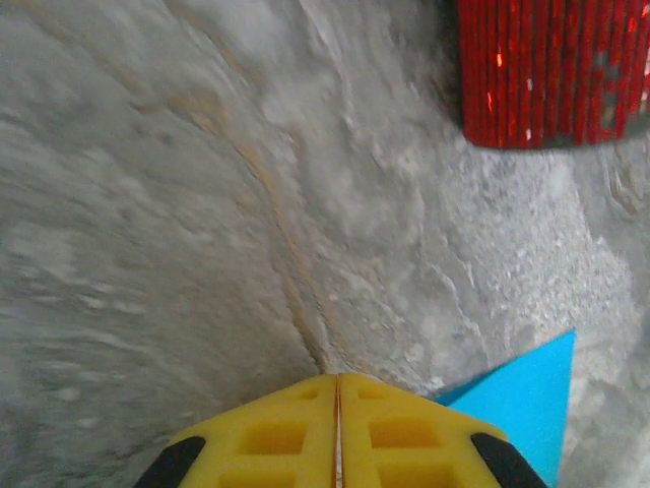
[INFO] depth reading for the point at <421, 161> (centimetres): 9.8
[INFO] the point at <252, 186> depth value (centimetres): 7.8
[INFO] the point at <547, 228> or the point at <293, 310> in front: point at <293, 310>
